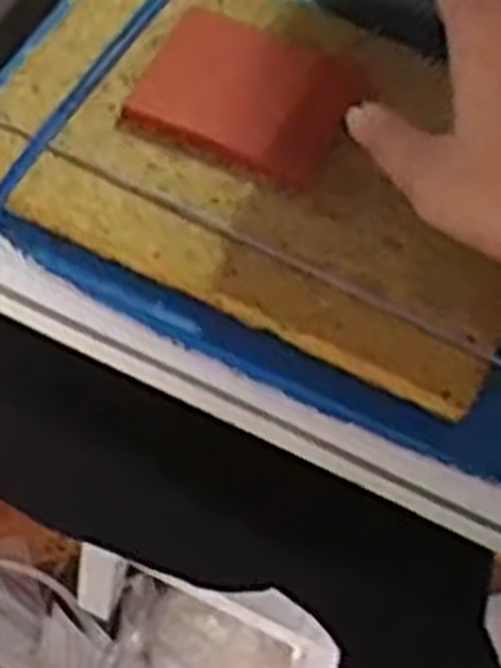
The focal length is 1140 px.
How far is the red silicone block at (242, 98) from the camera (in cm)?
51.8
